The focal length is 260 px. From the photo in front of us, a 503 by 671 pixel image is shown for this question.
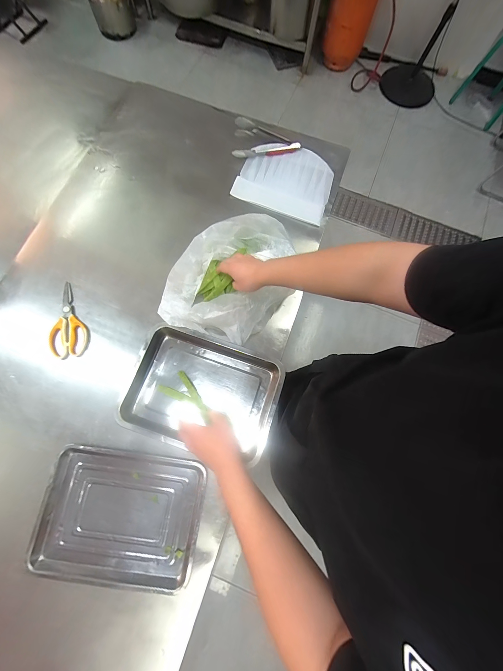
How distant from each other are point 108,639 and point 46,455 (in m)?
0.40

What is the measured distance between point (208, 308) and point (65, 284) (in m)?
0.42

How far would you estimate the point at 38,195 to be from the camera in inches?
31.58

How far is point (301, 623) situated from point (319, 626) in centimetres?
2.0

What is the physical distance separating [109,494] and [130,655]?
305 millimetres

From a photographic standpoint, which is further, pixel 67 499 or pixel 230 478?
pixel 67 499

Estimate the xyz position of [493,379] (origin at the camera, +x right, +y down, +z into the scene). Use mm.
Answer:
(180, 33, 196)

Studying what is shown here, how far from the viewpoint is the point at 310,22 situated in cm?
189.2

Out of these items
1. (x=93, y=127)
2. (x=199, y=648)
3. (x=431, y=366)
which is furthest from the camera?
(x=199, y=648)

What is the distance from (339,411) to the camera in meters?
0.34

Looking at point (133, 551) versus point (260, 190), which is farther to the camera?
point (260, 190)

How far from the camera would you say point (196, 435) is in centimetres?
48.4

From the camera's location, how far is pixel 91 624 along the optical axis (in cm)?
54.5

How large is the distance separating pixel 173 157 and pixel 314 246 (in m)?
0.51

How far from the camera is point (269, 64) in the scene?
2068 millimetres

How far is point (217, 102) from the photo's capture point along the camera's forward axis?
7.184ft

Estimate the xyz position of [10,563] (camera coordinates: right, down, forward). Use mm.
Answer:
(-516, 488, 564)

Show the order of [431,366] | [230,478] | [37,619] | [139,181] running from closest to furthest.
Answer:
[431,366]
[230,478]
[37,619]
[139,181]

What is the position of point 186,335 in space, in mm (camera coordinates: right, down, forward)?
(-165, 0, 670)

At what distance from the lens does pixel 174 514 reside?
603mm

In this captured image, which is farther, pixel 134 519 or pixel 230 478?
pixel 134 519

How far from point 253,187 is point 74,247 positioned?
1.837 feet

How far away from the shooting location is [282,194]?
823 millimetres
